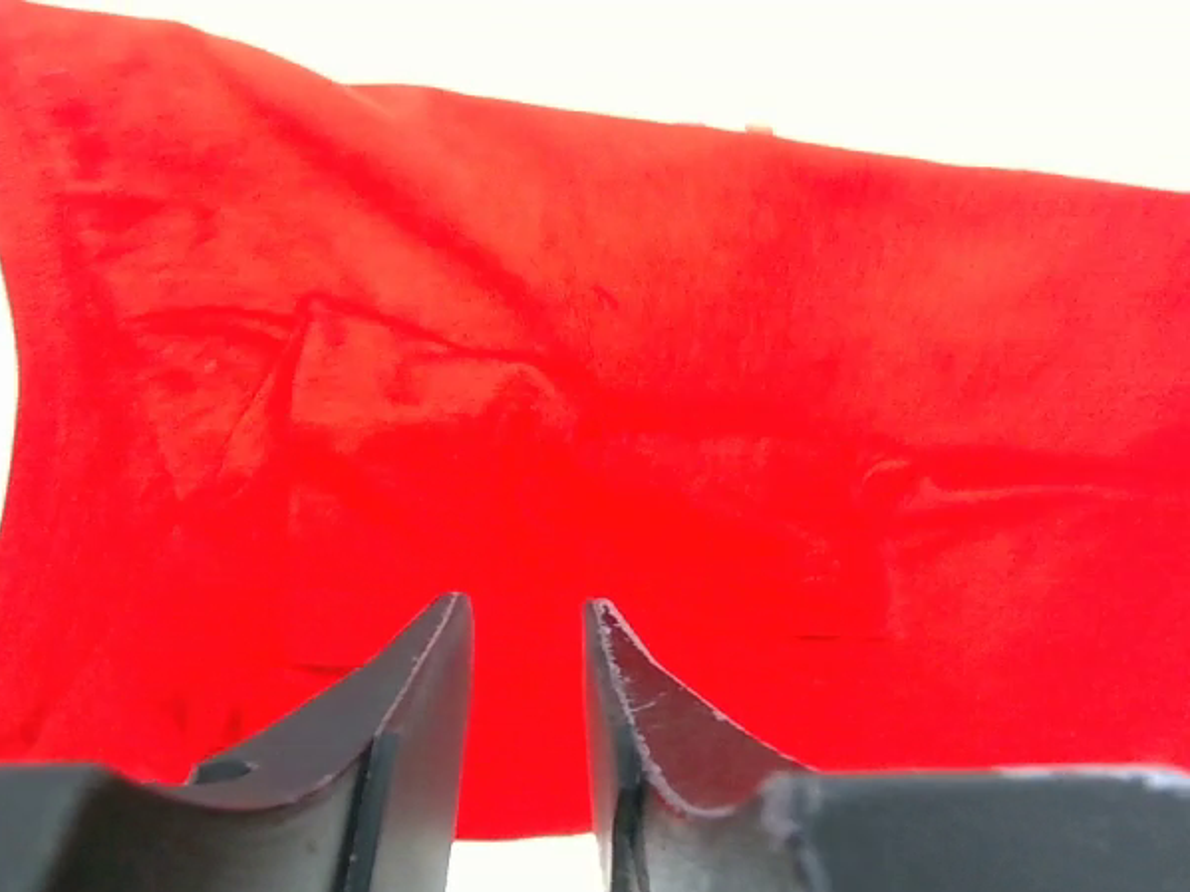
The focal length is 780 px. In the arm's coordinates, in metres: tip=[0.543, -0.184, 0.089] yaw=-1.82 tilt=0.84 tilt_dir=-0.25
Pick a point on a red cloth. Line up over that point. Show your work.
Red cloth: at (370, 352)
Going straight down, the gripper lands at: (531, 571)
Gap right in the picture ≈ -0.046 m
Gap up in the picture ≈ 0.060 m
Picture right, in the arm's axes = (cos(yaw), sin(yaw)) = (cos(-1.82), sin(-1.82)) = (-0.247, -0.969)
Picture up, in the arm's axes = (-sin(yaw), cos(yaw)) = (0.969, -0.247)
Move = gap right × picture right + gap up × picture up = -0.046 × (-0.247, -0.969) + 0.060 × (0.969, -0.247) = (0.070, 0.030) m
Target = tip + move = (0.543, -0.184) + (0.070, 0.030) = (0.613, -0.154) m
Length of the move = √(0.070² + 0.030²) = 0.076 m
Lined up already (within 0.02 m)? 0.076 ≥ 0.02, so no
